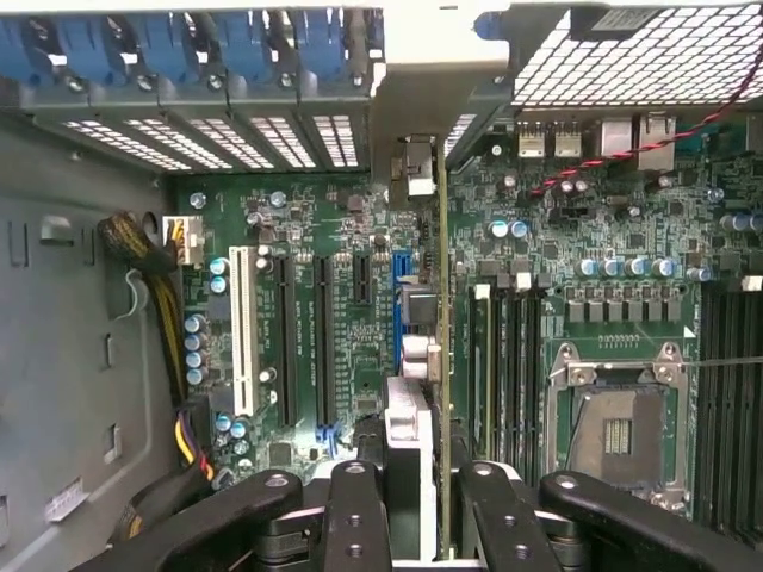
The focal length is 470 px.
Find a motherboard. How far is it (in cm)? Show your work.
Location: (581, 277)
Edges: (186, 315), (701, 325)
Size in the image = sqrt((701 - 186)^2 + (325 - 315)^2) = 515 px
True size: about 27.6 cm
Depth = focal length * true size / size in the image = 470 * 27.6 / 515 = 25.2 cm
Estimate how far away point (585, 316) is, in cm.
24.7
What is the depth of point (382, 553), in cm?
7.5
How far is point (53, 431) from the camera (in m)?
0.159
